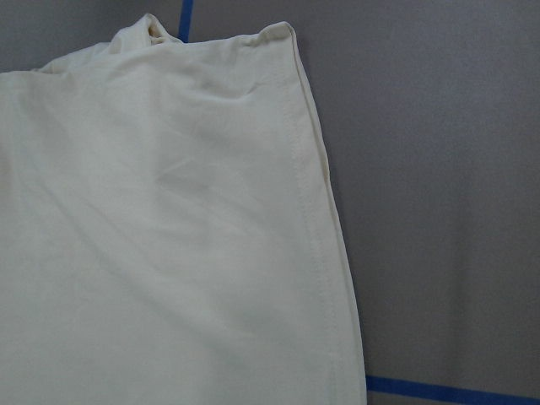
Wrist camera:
**Question:** Now find how far the surface at (397, 162) is from the surface at (64, 328).
**Answer:** About 28.8 cm

**Question:** For this image, determine the depth of the surface at (397, 162).
**Answer:** About 28.8 cm

**Question:** How far into the scene is the surface at (64, 328), counting from the camera?
**Answer:** About 30.8 cm

**Question:** Give the depth of the surface at (353, 103) relative to the camera.
**Answer:** About 30.2 cm

**Question:** Going by depth from the camera, is the surface at (357, 322) the nearer one relative to the surface at (202, 116)? True or false?
**Answer:** True

**Question:** Report the depth value at the surface at (462, 51).
**Answer:** About 29.3 cm

**Question:** What's the camera's distance to the surface at (342, 78)?
**Answer:** About 30.8 cm

